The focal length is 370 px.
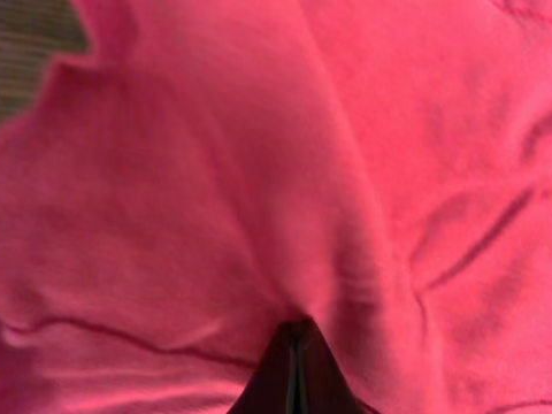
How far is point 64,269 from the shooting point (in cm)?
9.9

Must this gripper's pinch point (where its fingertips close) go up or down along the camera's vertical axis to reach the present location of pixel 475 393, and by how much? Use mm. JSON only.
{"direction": "down", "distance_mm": 24}

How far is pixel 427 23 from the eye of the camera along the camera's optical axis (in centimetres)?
9.9

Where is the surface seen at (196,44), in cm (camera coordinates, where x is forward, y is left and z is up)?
(9.5, 2.0, 4.1)

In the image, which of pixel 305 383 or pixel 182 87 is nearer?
pixel 305 383

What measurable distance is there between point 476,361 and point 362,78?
9.1 cm

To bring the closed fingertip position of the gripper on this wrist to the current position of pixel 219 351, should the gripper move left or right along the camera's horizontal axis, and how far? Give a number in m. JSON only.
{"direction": "left", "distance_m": 0.021}

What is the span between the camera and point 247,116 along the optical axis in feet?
0.323

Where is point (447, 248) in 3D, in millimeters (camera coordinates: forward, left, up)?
(106, -51, -12)

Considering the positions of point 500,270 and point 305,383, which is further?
point 500,270

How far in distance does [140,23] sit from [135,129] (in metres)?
0.026

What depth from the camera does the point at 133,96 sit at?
96 millimetres

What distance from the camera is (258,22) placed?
0.313 ft

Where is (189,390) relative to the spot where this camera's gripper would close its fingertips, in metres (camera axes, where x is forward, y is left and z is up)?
(0.009, 0.029, -0.017)

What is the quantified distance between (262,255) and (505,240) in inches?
2.88

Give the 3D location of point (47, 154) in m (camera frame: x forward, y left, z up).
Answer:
(0.094, 0.056, 0.013)

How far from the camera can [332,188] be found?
101mm

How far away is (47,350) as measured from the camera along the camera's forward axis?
9.9cm

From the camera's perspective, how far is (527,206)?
0.354 ft

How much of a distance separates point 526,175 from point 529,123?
0.015 m

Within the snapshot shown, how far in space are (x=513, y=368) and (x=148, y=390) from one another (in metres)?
0.109

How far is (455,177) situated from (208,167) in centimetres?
7.0

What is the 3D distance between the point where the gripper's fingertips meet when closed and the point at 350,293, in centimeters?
2.0

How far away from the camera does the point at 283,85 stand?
9.8cm
